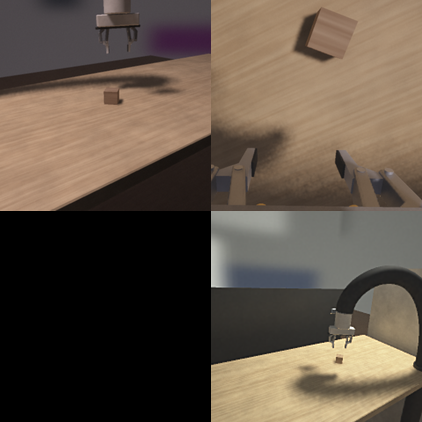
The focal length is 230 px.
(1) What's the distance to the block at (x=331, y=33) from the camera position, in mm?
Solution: 215mm from the camera.
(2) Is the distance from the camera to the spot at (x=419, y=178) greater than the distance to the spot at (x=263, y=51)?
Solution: yes
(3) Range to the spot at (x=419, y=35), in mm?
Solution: 260mm or so.
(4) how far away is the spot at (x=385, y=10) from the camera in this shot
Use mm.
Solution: I'd estimate 249mm.
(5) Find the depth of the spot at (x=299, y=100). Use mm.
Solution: The spot at (x=299, y=100) sits about 263mm away.
